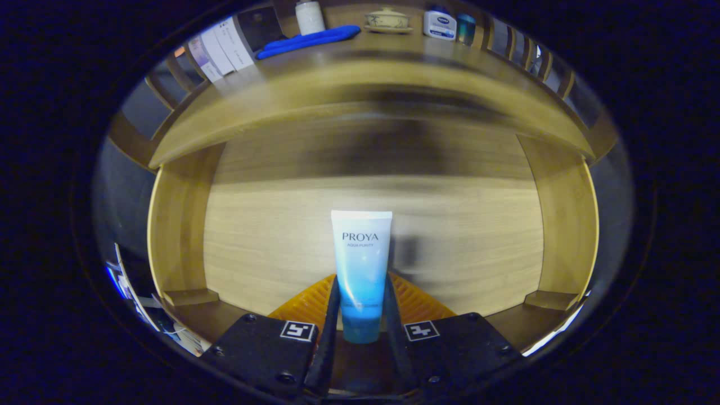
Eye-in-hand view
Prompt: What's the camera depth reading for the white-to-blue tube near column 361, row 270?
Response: Approximately 11.2 centimeters

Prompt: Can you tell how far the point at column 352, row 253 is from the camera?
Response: Approximately 11.2 centimeters

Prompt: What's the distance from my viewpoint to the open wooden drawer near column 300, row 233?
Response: Approximately 17.4 centimeters

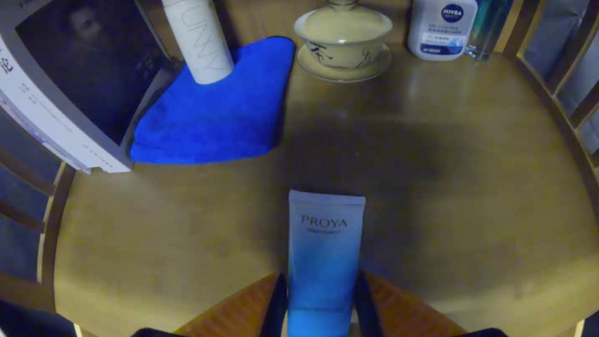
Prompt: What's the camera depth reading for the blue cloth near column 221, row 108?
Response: Approximately 20.6 centimeters

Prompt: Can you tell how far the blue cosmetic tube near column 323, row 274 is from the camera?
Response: Approximately 12.2 centimeters

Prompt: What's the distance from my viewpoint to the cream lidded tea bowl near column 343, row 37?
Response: Approximately 17.3 centimeters

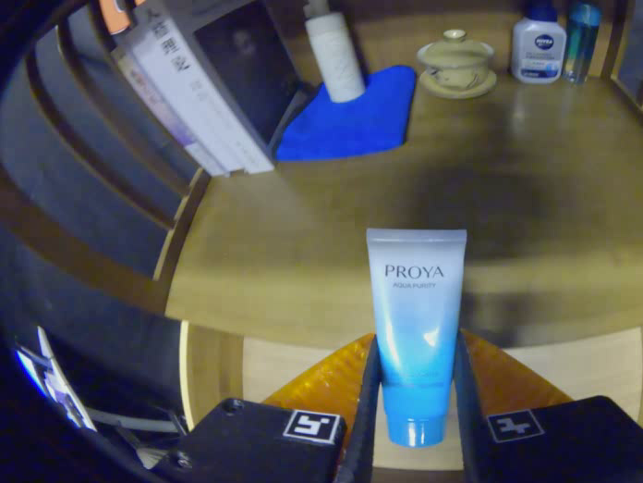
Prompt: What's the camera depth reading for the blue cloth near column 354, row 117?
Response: Approximately 27.7 centimeters

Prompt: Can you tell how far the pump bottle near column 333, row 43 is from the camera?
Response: Approximately 24.5 centimeters

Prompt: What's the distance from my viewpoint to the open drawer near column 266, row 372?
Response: Approximately 33.8 centimeters

